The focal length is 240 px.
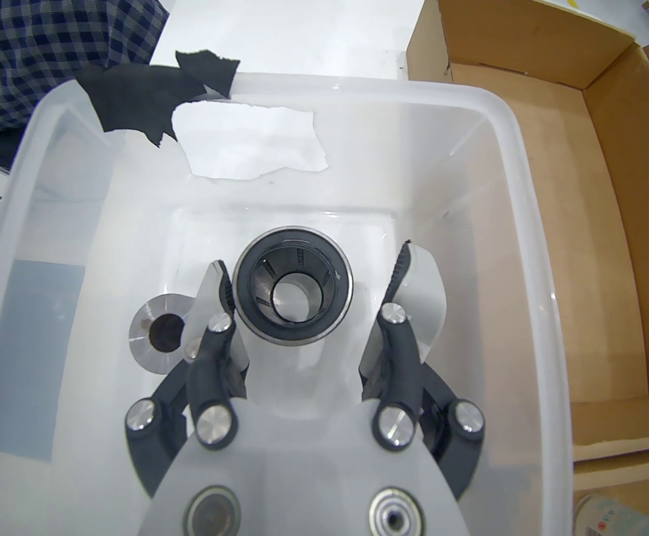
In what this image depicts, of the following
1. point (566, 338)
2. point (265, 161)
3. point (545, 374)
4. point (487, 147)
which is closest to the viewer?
point (545, 374)

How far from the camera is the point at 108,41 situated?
0.25 meters

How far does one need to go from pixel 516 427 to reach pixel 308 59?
11.83 inches

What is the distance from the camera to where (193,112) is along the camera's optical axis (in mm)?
102

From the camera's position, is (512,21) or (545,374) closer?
(545,374)

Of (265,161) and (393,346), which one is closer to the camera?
(393,346)

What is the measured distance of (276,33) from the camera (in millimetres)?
233

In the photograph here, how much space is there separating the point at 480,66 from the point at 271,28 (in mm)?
216

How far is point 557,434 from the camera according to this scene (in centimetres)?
6.6

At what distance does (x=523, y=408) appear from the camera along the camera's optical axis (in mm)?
75

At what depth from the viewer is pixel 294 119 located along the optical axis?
105 mm

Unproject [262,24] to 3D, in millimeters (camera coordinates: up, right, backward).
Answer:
(241, -54, -236)

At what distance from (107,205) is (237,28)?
0.769 ft

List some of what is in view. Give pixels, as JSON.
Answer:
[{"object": "black-and-metal cylindrical sleeve", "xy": [290, 237]}]

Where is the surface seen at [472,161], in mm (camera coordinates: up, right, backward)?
(44, 71, -106)

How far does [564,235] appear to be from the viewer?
18.6 centimetres

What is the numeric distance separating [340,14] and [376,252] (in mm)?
264

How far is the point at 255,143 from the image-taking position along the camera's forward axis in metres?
0.12
